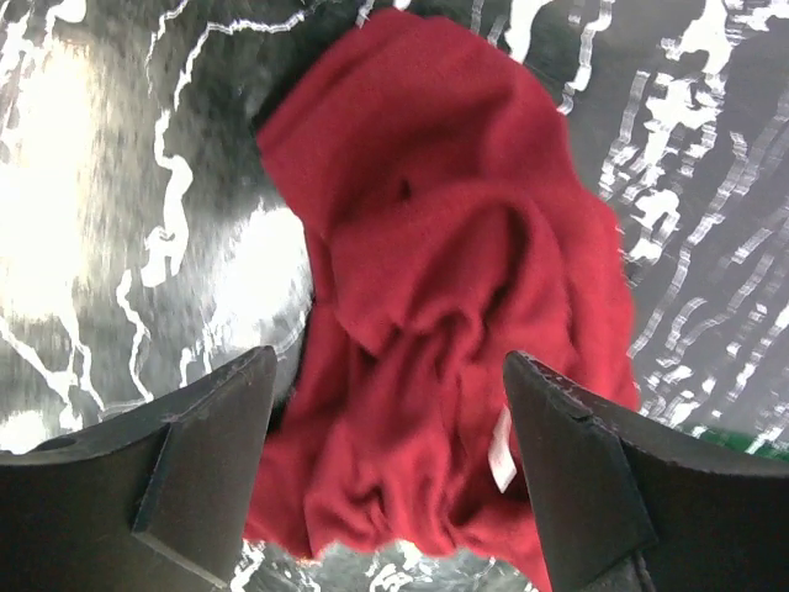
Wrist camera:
The gap between the jaw tips and the maroon cloth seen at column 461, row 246 is about 57 mm.
The white sewn-in label lies ahead of the gripper tips, along the gripper axis, by 16 mm.
The off-center distance of the white sewn-in label from the gripper centerline is 58 mm to the right.
